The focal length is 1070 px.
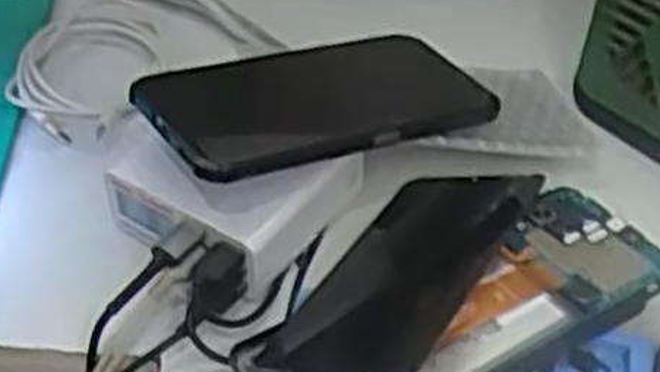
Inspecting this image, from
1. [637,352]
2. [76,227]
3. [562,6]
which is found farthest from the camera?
[562,6]

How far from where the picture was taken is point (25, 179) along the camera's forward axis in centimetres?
53.9

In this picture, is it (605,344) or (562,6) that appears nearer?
(605,344)

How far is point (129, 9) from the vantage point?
0.620 m

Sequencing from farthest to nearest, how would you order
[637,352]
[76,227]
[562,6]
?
[562,6], [76,227], [637,352]

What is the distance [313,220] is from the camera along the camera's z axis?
48.3 centimetres

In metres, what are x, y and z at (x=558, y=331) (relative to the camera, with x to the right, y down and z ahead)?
(0.090, 0.058, 0.431)

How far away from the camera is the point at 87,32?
23.77 inches

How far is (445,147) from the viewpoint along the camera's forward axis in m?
0.503

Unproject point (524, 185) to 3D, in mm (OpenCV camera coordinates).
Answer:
(92, 0, 517)

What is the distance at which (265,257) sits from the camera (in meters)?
0.459

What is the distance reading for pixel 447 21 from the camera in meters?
0.669

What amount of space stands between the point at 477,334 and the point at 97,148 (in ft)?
0.738

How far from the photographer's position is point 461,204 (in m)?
0.520

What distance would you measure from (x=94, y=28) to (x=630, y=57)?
0.288 meters

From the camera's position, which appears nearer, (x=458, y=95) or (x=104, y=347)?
(x=104, y=347)

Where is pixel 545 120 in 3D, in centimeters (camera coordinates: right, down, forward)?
(10.6, -3.2, 54.2)

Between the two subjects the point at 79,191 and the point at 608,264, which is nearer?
the point at 608,264

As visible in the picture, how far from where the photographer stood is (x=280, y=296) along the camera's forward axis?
48.6 centimetres

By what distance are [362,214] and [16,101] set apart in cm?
19.3

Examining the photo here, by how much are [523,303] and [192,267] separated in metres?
0.139

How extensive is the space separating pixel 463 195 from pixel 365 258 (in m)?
0.058

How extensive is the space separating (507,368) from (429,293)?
8.8 centimetres
